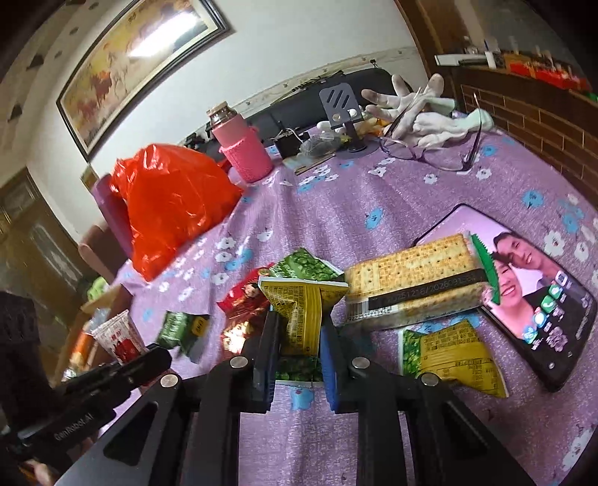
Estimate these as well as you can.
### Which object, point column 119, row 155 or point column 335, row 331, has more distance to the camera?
My answer is point column 119, row 155.

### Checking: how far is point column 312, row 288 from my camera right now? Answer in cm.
It's about 12.2 cm away.

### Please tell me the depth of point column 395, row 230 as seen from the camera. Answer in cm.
About 19.2 cm from the camera.

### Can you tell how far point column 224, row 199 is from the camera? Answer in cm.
It's roughly 37.4 cm from the lens.

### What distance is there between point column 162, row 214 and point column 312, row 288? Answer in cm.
I get 33.7 cm.

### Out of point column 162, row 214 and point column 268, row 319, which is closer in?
Point column 268, row 319 sits closer.

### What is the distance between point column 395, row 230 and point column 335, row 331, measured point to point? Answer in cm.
Straight line: 12.8 cm.

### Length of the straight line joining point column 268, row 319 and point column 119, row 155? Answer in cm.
Roughly 239.6 cm.

